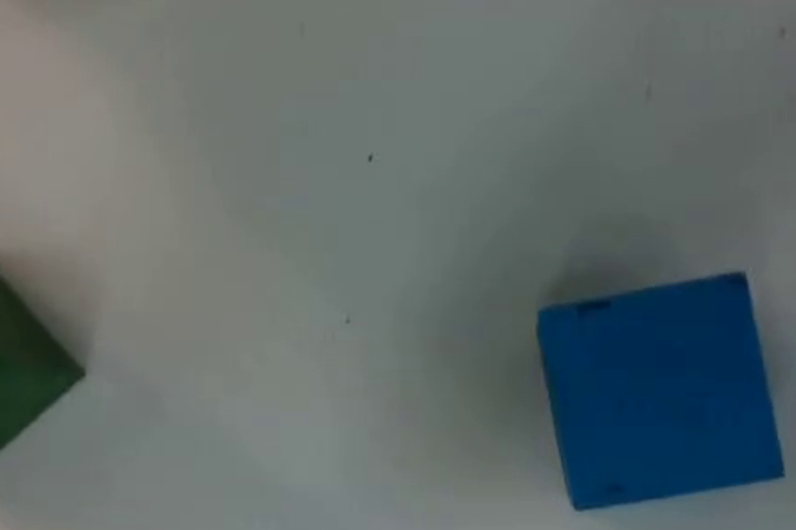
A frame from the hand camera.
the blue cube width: 4.9 centimeters
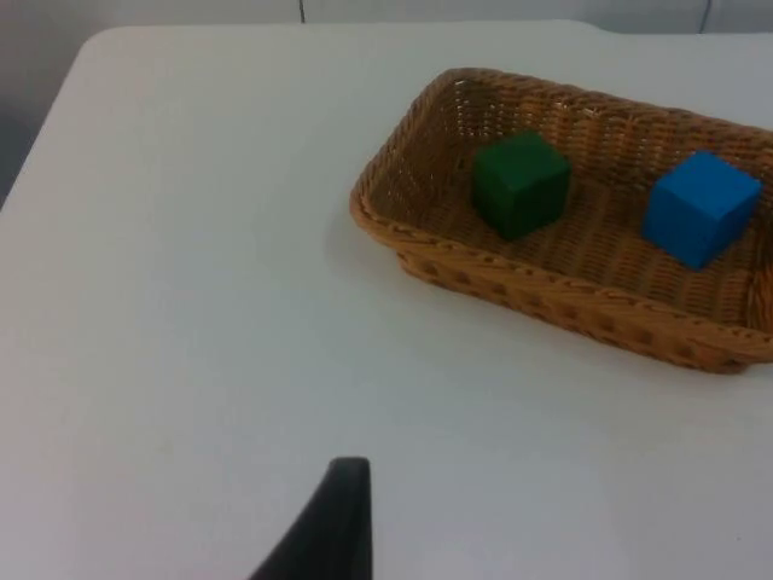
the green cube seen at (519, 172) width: 7.3 centimeters
